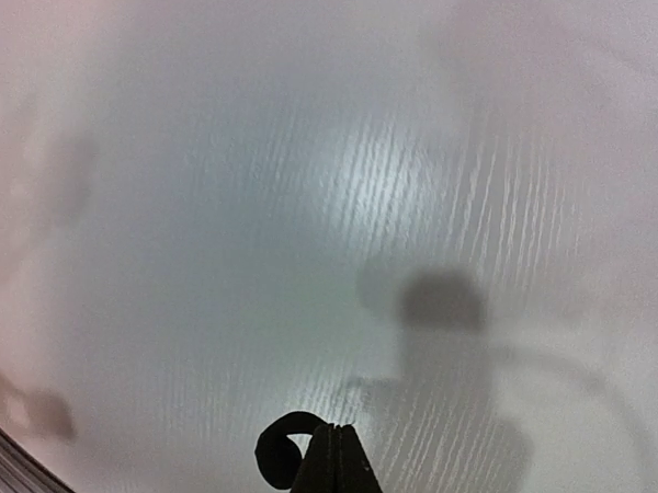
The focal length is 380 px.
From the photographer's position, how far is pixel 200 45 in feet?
0.664

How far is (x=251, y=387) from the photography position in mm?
189

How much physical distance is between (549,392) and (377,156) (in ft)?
0.495

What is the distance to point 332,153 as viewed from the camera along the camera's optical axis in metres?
0.184

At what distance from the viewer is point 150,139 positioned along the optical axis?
0.677 ft

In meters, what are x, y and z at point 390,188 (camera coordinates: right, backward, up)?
(0.030, -0.178, 0.028)

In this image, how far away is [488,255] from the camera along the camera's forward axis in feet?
0.552

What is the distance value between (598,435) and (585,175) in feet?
0.467

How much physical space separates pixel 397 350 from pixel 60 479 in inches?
12.37

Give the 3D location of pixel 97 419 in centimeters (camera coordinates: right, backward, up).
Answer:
(-16.6, -21.3, -12.4)

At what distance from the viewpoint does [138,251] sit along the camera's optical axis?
20.6 centimetres

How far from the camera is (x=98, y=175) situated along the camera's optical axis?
215 mm

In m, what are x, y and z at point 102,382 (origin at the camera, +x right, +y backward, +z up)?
(-0.154, -0.211, -0.093)

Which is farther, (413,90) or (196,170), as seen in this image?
(196,170)

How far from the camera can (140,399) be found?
0.204 m

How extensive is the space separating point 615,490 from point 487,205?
19.6 centimetres

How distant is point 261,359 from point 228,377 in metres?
0.023

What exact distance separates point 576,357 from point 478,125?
0.424 ft

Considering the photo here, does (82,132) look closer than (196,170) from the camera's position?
No

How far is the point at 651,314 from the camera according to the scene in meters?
0.148

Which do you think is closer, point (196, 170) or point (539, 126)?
point (539, 126)
